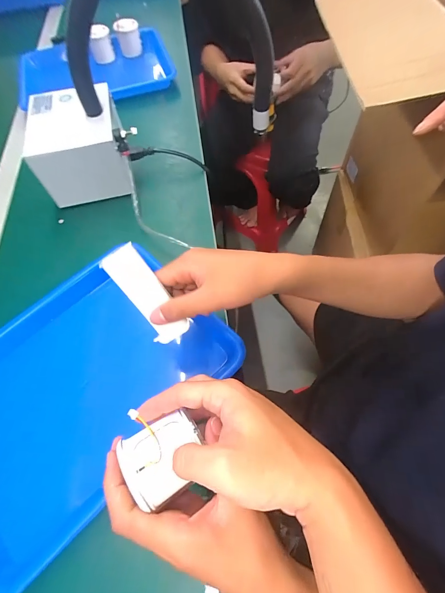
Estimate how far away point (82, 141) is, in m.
0.457
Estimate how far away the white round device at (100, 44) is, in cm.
74.5
